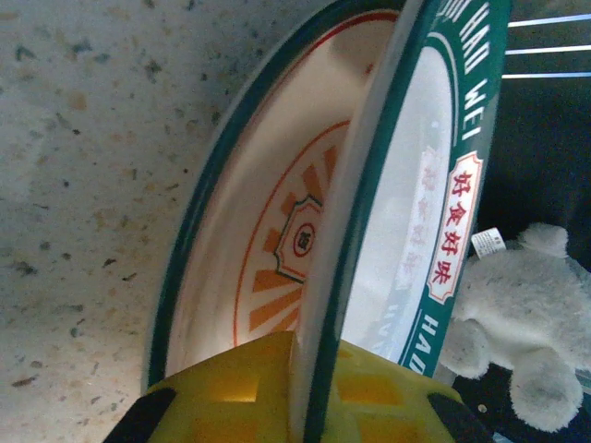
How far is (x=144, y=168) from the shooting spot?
3.23 inches

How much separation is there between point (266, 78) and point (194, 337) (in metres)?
0.072

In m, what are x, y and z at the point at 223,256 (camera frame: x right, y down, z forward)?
(-0.021, 0.010, 0.102)

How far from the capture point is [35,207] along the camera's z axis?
67 mm

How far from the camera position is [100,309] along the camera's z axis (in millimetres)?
82

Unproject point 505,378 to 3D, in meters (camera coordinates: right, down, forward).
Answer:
(0.223, 0.168, 0.378)

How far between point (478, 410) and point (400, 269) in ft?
0.978

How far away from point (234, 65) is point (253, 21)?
13mm

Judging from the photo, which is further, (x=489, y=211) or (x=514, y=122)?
(x=489, y=211)

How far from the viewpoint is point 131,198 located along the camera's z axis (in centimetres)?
8.1

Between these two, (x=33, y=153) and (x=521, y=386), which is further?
(x=521, y=386)

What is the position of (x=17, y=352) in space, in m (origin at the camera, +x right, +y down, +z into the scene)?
(-0.055, 0.026, 0.071)

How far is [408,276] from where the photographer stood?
0.649 feet

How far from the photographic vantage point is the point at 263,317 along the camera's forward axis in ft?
0.390

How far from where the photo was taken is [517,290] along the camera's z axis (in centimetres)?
32.5

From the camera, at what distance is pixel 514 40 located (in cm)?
19.9

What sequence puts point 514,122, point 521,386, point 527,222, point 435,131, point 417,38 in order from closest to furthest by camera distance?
point 417,38 < point 435,131 < point 514,122 < point 521,386 < point 527,222

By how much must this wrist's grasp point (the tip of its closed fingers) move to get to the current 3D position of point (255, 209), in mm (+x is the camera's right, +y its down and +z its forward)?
(-13, -38, 15)

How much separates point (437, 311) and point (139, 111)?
0.616 feet

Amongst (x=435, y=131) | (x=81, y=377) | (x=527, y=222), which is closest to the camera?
(x=81, y=377)

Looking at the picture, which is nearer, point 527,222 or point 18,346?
point 18,346

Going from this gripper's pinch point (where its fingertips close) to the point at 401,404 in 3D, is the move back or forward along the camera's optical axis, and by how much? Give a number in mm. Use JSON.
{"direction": "back", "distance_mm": 34}

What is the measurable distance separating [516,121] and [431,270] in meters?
0.132

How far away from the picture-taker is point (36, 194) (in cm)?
6.7

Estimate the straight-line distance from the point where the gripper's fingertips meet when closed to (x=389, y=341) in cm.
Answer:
11.3

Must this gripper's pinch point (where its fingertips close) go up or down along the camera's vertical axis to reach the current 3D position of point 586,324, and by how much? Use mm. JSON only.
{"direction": "down", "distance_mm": 53}

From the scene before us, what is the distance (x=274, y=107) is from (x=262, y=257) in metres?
0.046
